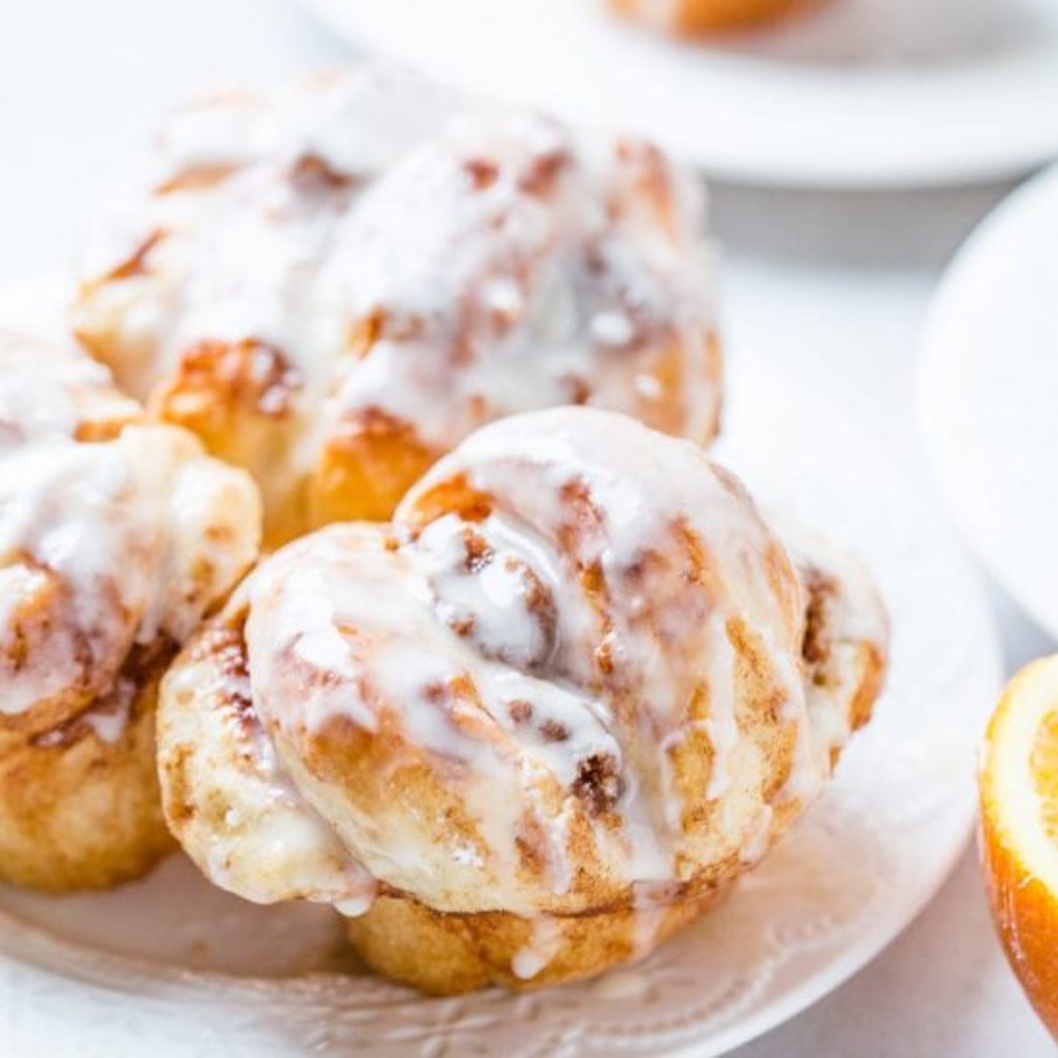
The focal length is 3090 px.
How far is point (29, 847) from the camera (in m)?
0.39
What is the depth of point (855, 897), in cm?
39.3
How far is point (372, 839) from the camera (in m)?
0.35
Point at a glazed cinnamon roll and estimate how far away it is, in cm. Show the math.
Position in the image: (518, 708)
Edge pixels: (166, 812), (876, 599)
Size in the image = √((876 - 166)² + (812 - 599)²) = 741 px
Actual size ≈ 8.7 cm
Depth = focal length · actual size / size in the image = 3090 · 8.7 / 741 = 36.3 cm
